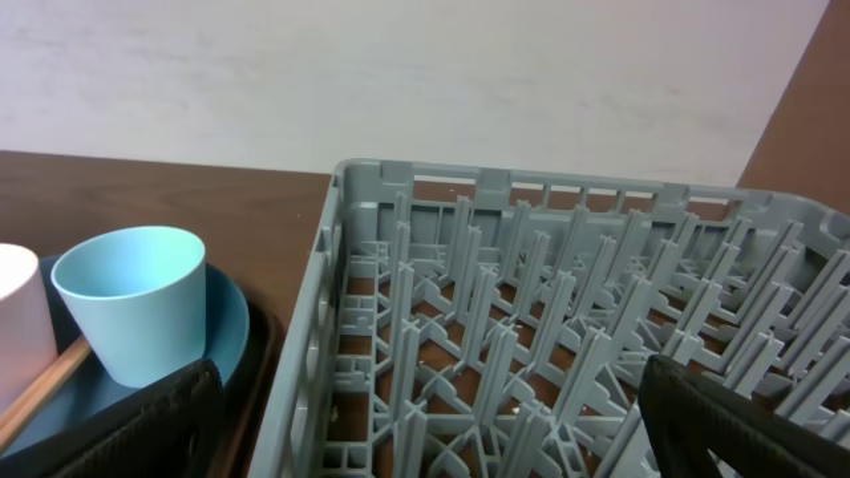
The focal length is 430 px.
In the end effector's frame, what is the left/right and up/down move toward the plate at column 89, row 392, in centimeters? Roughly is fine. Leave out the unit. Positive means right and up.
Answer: (-21, -13)
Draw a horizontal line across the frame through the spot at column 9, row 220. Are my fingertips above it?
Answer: no
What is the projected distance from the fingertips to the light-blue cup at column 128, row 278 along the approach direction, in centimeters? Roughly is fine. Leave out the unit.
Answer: 17
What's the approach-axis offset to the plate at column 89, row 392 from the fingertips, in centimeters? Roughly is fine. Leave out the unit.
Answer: 13
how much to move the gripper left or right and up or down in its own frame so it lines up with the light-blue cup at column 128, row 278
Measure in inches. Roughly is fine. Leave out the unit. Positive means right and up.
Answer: (-8, -3)
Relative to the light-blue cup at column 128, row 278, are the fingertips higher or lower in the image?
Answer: lower
